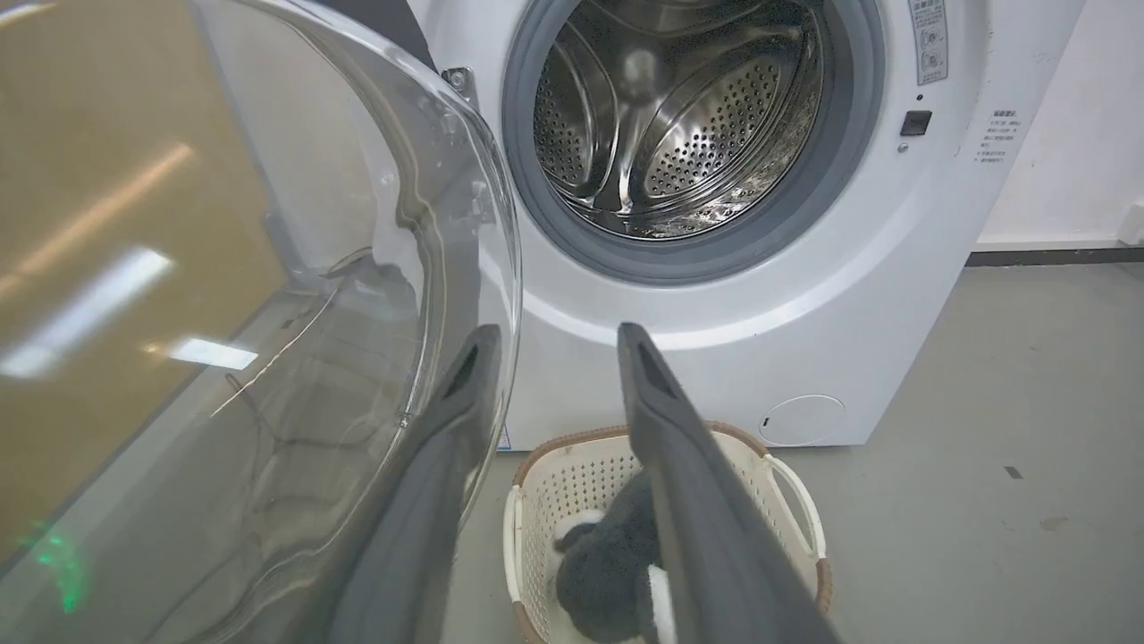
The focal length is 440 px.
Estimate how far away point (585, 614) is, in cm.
43.9
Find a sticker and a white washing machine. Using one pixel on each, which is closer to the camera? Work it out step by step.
Sticker: pixel (998, 141), depth ~ 36.6 cm
White washing machine: pixel (748, 90), depth ~ 66.1 cm
Compare the depths: 36.6 < 66.1
Closer to the camera: sticker
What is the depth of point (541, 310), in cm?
51.3
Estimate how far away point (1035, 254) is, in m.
0.982
